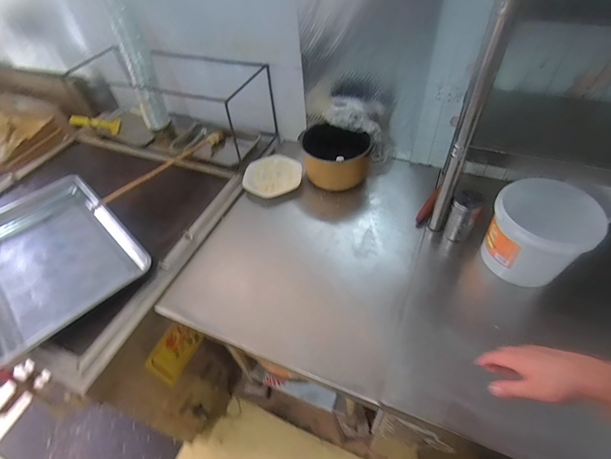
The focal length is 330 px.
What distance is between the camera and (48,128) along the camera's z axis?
1345mm

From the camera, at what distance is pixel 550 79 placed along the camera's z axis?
2.287ft

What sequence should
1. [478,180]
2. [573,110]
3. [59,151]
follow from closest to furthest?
1. [573,110]
2. [478,180]
3. [59,151]

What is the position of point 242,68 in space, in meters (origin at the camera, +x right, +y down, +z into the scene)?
(-0.209, -0.534, 1.098)

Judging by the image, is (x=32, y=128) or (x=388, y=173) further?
(x=32, y=128)

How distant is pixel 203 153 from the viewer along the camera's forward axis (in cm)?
117.8

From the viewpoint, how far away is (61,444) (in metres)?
1.44

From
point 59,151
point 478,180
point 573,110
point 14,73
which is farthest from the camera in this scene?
point 14,73

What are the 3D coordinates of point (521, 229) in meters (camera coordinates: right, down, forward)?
(0.452, -0.001, 0.692)

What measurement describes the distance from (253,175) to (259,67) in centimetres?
34.9

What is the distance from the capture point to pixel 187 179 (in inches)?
44.28

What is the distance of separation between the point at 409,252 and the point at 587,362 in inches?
20.09

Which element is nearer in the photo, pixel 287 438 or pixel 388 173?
pixel 388 173

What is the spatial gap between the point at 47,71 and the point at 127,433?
164.6 cm

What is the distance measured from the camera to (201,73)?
1.15m

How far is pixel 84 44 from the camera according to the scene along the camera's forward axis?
52.17 inches

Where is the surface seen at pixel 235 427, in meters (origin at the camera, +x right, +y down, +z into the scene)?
(-0.298, 0.844, 1.409)

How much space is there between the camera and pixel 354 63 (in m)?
0.98

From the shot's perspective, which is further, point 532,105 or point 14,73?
point 14,73

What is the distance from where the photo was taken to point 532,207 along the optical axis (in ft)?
2.47

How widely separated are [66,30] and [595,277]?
6.466 feet

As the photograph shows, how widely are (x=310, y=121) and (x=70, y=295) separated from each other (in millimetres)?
899

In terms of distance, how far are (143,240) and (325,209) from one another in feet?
1.93
